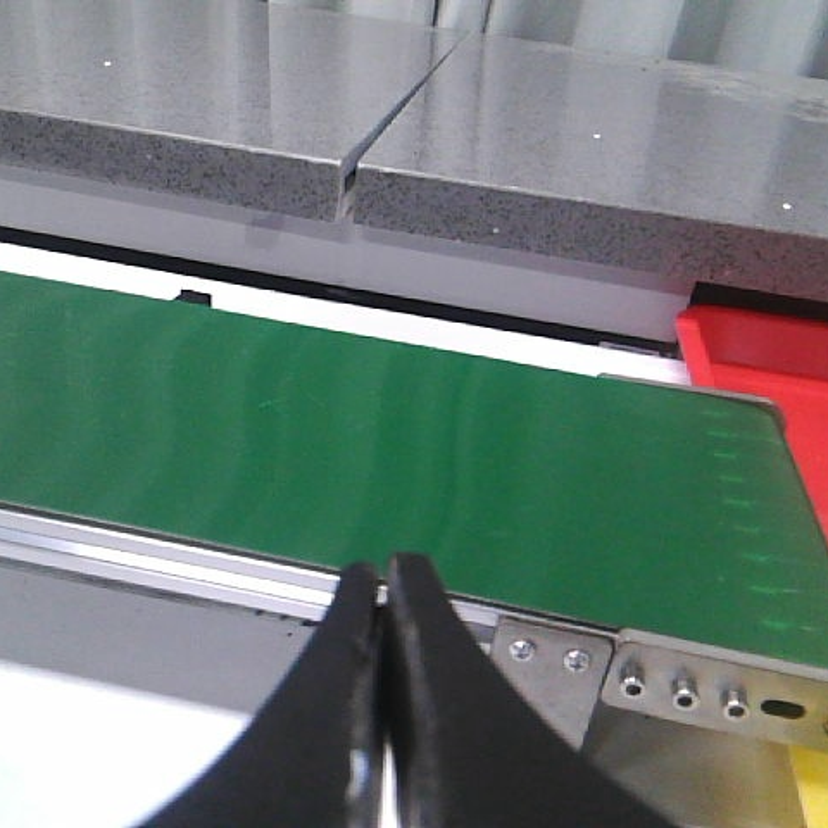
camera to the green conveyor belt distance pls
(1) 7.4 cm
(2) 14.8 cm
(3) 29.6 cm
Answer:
(3) 29.6 cm
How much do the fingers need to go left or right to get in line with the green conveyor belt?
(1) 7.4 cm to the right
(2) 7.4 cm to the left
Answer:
(1) 7.4 cm to the right
